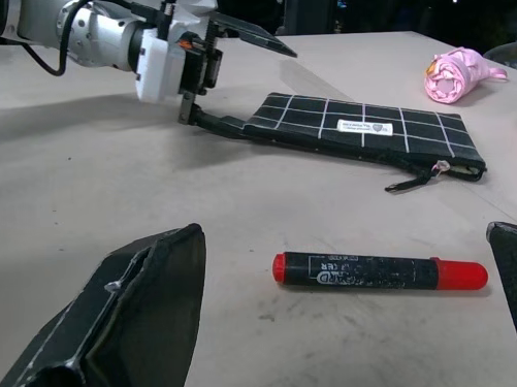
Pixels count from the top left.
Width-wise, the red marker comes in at 18 mm.
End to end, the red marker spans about 125 mm.
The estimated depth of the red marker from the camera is 227 mm.
